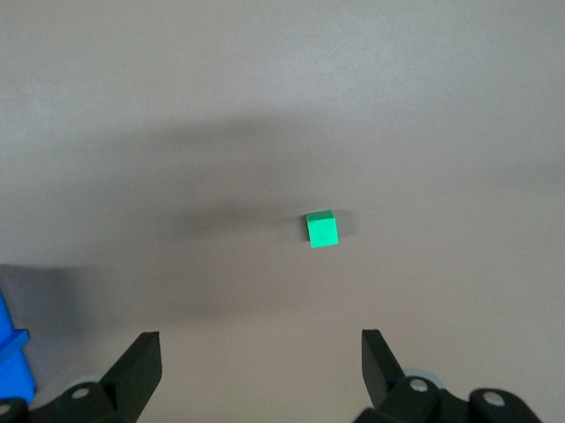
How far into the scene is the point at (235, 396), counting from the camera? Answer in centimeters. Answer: Approximately 56.1 cm
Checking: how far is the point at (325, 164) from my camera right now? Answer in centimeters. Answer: Approximately 43.8 cm
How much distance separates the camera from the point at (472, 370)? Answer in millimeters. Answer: Approximately 537 mm
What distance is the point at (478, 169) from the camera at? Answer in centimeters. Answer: Approximately 43.7 cm
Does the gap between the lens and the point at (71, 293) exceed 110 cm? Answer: No
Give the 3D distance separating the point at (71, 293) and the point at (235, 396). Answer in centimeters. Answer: Approximately 30.3 cm
